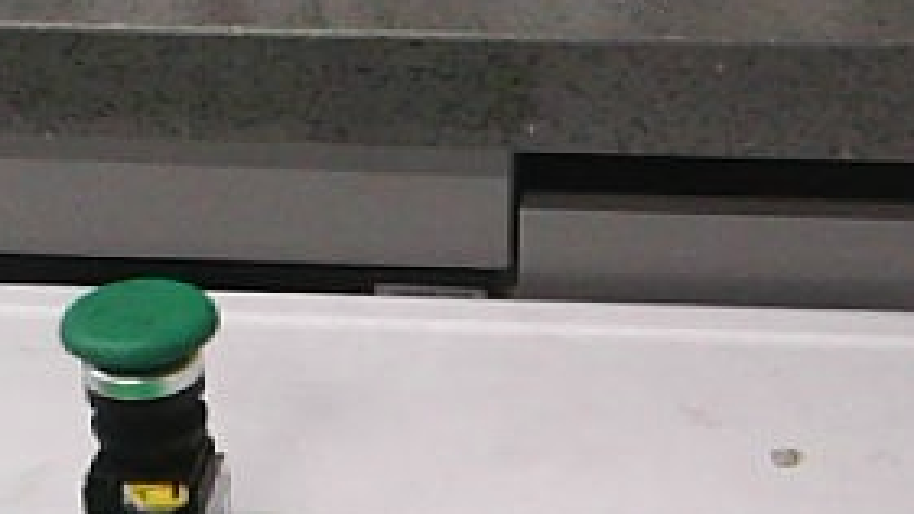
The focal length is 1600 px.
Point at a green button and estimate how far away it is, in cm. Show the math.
Position in the image: (134, 326)
Edge pixels: (63, 326), (216, 326)
Apparent size = 216 - 63 = 153 px
Actual size ≈ 3.6 cm
Distance from the camera = focal length × actual size / apparent size = 1600 × 3.6 / 153 = 37.6 cm
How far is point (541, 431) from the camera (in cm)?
48.0
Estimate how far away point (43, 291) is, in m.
0.57
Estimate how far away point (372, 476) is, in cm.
46.1
